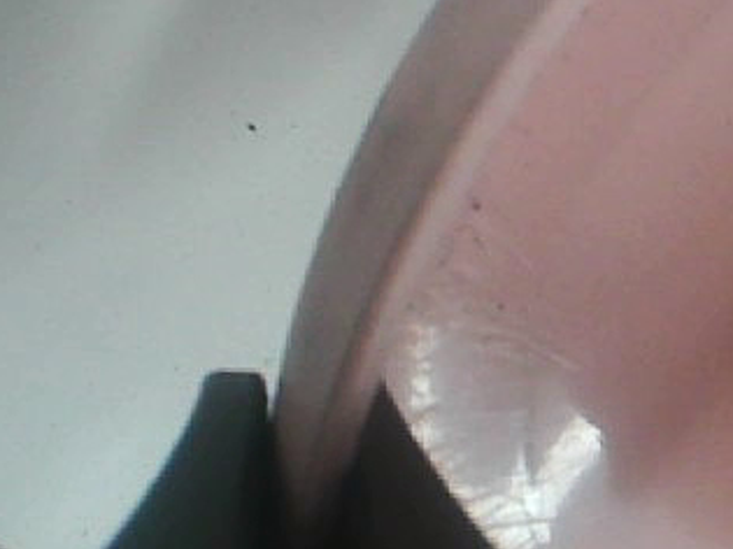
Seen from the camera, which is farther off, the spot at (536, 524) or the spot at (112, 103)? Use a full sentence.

From the camera's viewpoint, the farther of the spot at (536, 524) and the spot at (112, 103) is the spot at (112, 103).

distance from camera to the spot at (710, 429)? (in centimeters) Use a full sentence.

From where the picture was taken, the spot at (710, 429) is about 13.4 centimeters away.

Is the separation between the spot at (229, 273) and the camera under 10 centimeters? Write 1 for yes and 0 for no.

0

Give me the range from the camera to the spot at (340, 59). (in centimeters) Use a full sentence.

The scene depth at the spot at (340, 59) is 23.3 centimeters.

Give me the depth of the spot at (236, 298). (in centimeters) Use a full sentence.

The estimated depth of the spot at (236, 298) from the camera is 24.0 centimeters.

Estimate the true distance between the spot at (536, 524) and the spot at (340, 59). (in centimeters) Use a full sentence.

Between the spot at (536, 524) and the spot at (340, 59), the distance is 12.8 centimeters.

